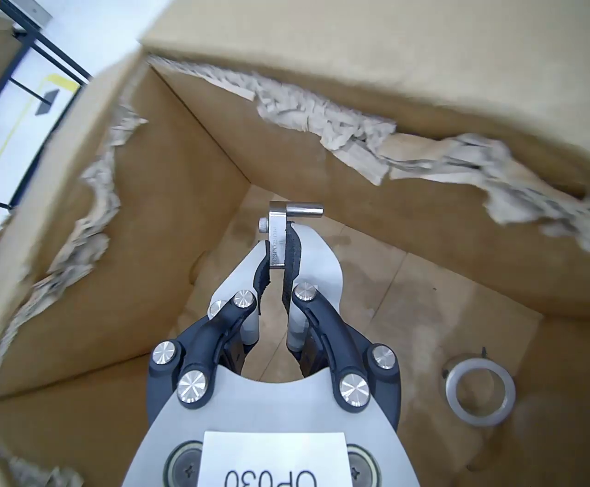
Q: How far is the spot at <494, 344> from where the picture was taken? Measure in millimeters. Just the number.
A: 557
